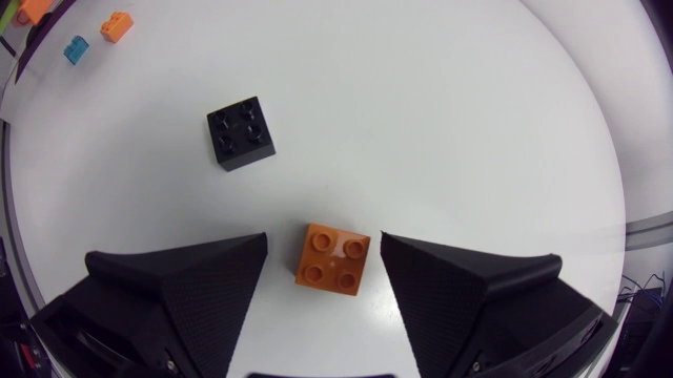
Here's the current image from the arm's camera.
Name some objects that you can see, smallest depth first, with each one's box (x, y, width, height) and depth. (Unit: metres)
orange toy brick: [295, 224, 75, 72], 0.110 m
black toy brick: [207, 97, 69, 74], 0.121 m

